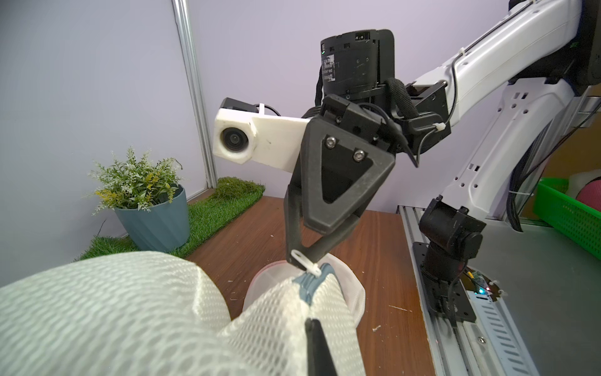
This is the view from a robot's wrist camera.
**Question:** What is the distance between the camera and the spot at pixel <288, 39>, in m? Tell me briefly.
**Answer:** Depth: 0.567 m.

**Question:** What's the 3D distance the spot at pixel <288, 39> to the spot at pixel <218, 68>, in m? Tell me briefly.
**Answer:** Looks like 0.241 m.

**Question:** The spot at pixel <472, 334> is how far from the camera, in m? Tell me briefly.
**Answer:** 0.326 m.

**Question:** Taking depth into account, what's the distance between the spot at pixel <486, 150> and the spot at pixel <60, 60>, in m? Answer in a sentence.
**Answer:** The distance is about 0.771 m.

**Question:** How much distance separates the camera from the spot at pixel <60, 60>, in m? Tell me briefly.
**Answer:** Around 0.403 m.

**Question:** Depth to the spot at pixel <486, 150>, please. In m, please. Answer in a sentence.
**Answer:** It's 0.328 m away.

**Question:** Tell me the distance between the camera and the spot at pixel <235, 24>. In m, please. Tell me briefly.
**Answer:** Somewhere near 0.587 m.

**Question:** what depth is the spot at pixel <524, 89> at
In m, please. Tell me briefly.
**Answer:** 0.297 m or so.

